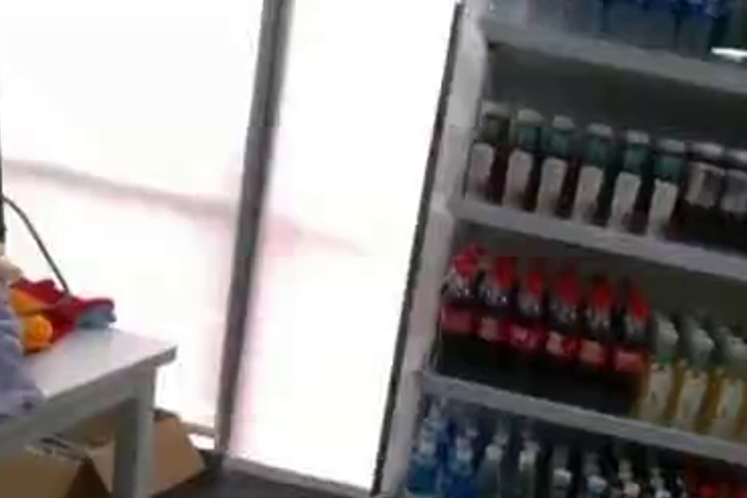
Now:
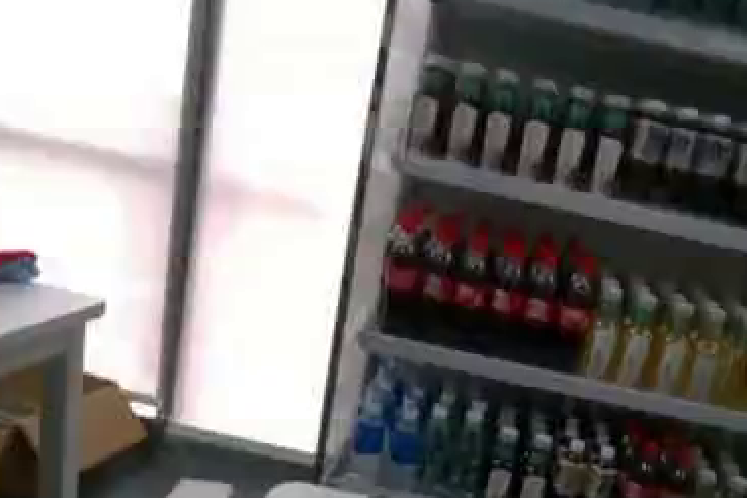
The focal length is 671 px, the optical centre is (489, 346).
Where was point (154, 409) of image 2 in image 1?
[212, 442]
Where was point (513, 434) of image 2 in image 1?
[566, 476]
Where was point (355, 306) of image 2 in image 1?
[411, 347]
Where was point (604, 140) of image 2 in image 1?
[659, 184]
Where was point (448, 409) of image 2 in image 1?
[501, 451]
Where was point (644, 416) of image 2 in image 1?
[701, 461]
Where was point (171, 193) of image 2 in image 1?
[233, 236]
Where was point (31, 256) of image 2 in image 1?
[109, 303]
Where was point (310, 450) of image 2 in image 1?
[365, 486]
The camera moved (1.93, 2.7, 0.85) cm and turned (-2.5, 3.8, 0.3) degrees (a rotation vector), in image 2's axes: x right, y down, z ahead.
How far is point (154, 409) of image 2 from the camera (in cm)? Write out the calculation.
Match in image 1: (212, 442)
Lens distortion: small
Corrected for the turn = (212, 442) rotated by (2.5, -3.8, -0.3) degrees = (160, 416)
Disparity in y = 416 - 409 = 7 px, too small to triangulate
Estimated depth: about 208.2 cm
